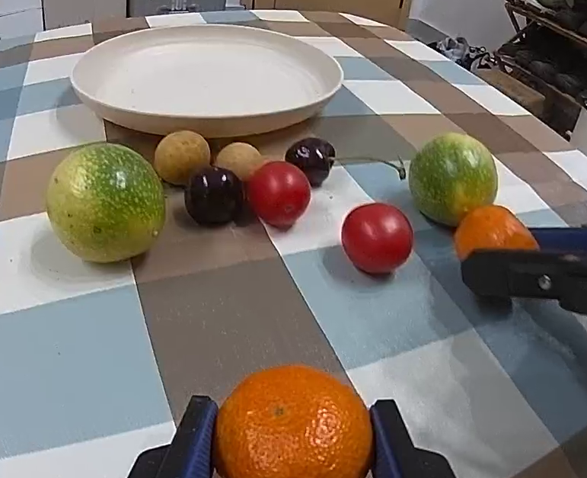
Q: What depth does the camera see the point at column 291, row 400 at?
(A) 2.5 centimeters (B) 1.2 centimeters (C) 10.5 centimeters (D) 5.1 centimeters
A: C
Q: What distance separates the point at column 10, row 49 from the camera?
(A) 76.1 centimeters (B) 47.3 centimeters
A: B
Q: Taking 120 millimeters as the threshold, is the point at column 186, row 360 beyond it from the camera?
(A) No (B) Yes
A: B
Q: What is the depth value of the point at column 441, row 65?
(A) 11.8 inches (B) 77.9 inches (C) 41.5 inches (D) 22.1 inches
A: D
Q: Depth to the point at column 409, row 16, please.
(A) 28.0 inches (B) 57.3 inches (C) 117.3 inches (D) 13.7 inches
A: C
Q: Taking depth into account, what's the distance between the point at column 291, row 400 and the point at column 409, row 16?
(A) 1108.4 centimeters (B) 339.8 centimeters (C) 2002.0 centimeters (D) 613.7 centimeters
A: B
